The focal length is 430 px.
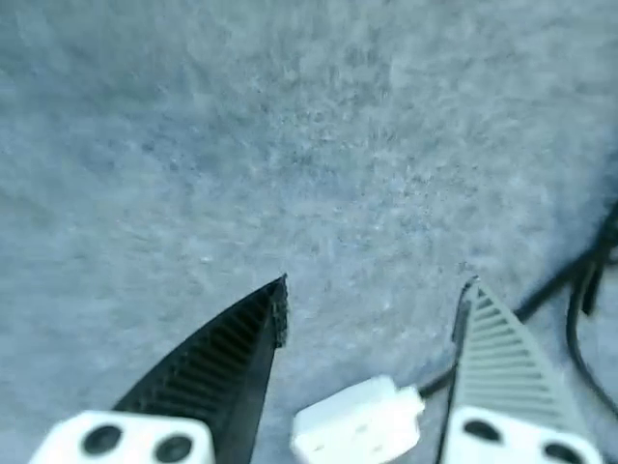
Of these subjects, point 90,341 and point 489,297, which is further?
point 90,341

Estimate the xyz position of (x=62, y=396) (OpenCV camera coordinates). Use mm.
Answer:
(-117, 78, 208)

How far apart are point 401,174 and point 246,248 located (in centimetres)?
6.6

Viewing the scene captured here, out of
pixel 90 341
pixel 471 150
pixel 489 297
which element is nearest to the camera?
pixel 489 297

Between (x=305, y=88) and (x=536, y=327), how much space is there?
0.422ft

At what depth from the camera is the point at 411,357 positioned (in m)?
0.18

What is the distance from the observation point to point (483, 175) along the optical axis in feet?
0.51

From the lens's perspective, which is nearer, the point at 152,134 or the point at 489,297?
the point at 489,297

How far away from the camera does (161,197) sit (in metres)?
0.17

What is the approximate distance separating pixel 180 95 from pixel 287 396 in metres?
0.13

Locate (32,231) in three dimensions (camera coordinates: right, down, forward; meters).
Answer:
(-0.113, -0.001, 0.181)

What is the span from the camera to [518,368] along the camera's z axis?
97mm

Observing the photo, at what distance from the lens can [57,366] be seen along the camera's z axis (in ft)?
0.66

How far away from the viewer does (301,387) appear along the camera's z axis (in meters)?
0.19

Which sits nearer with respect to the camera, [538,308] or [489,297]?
[489,297]

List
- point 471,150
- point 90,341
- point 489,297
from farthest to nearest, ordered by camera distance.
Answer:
1. point 90,341
2. point 471,150
3. point 489,297

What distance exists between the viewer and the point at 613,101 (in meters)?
0.14

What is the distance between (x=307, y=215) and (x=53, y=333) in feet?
0.42

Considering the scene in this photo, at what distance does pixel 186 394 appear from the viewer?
8.6 centimetres

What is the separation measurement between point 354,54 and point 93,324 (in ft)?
0.51

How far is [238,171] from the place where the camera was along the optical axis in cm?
16.4

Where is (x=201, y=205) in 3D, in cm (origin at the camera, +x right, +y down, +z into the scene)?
(-4.1, -1.1, 17.0)
